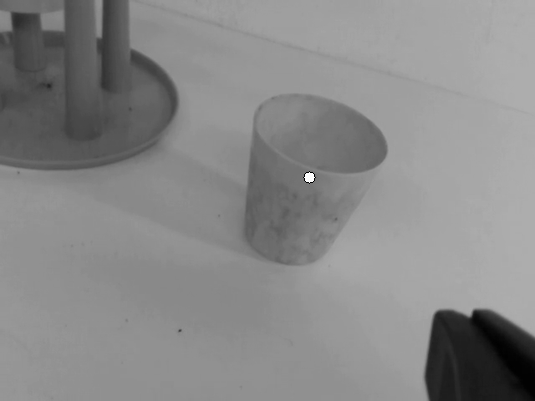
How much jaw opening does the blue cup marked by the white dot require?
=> approx. 71 millimeters
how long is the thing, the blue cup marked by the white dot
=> approx. 107 millimeters
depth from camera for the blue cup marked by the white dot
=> approx. 271 millimeters
